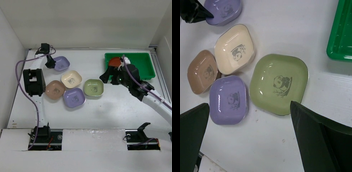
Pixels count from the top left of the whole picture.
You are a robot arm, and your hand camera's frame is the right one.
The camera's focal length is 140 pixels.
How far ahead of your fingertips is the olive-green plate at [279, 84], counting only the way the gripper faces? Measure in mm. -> 164 mm
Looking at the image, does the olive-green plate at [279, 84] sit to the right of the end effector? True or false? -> true
